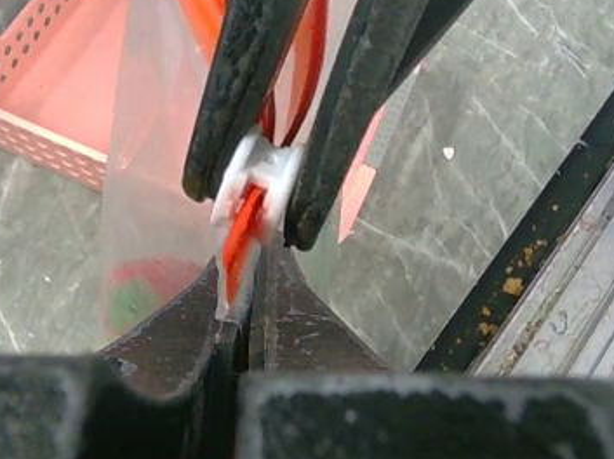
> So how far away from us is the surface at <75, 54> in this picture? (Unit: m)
0.527 m
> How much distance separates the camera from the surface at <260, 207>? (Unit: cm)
9.8 cm
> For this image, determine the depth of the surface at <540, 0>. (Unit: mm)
590 mm
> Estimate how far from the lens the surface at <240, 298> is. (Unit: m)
0.103 m
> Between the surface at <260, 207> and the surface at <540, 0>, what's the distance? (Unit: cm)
57.3 cm
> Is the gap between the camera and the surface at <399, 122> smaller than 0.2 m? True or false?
false
